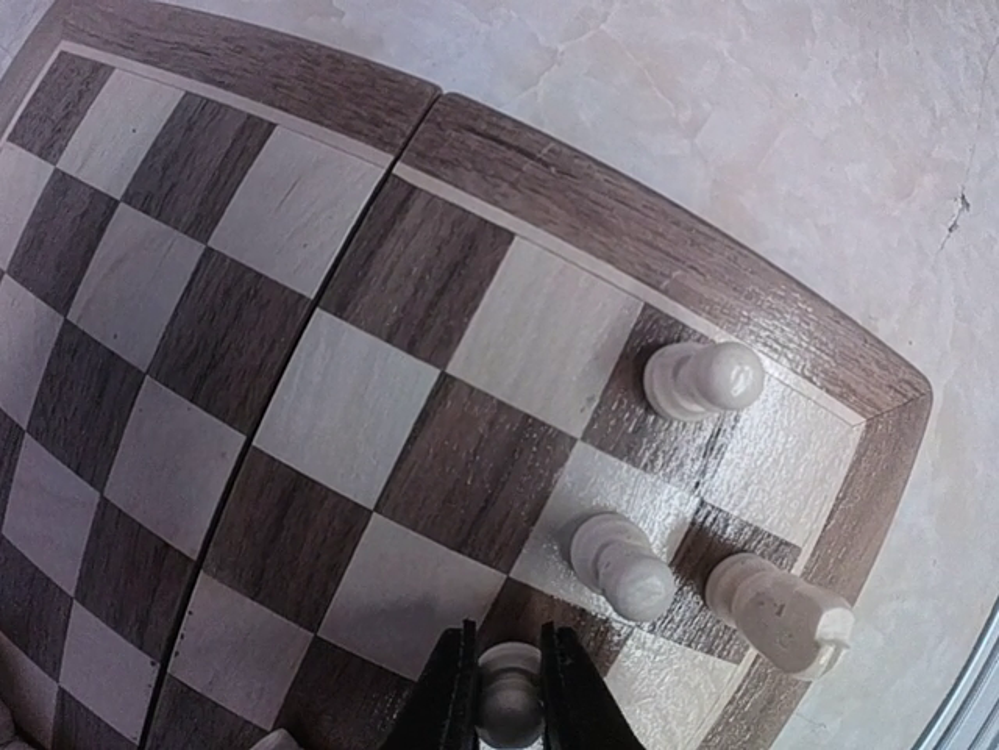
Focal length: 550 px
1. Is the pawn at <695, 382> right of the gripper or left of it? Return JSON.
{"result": "right"}
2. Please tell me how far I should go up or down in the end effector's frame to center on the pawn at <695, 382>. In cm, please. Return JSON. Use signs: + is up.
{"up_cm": 4.7}
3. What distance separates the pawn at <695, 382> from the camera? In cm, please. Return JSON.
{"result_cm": 8.8}
